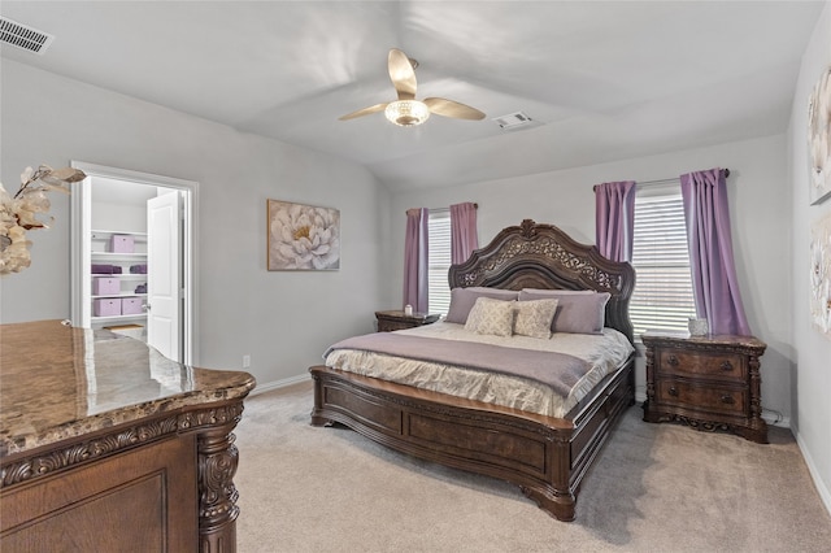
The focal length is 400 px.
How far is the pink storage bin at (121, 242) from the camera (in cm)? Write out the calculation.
Edge pixels: (107, 243), (134, 243)
Physical span ≈ 38.7 cm
Span in the image = 134 - 107 = 27 px
Distance = focal length * physical span / span in the image = 400 * 38.7 / 27 = 573.3 cm
